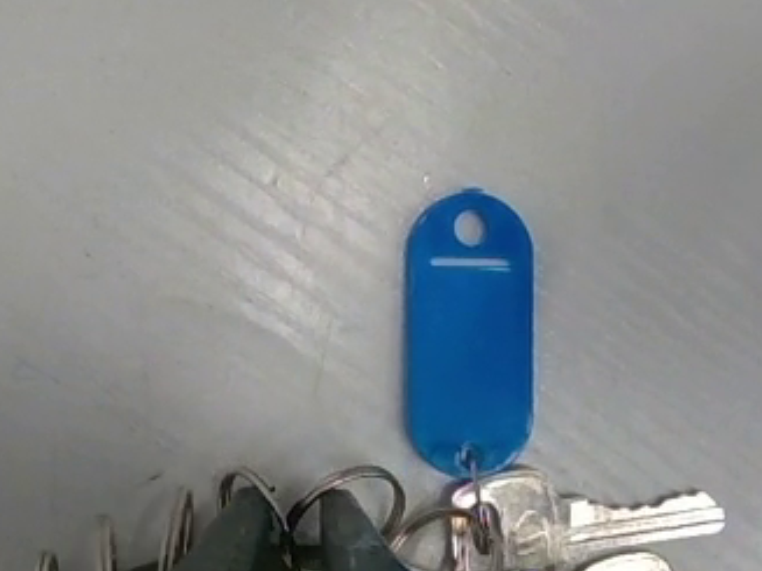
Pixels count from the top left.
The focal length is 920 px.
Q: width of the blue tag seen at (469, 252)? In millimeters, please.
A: 22
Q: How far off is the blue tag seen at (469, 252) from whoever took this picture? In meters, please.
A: 0.16
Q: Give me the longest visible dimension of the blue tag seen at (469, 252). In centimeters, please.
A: 5
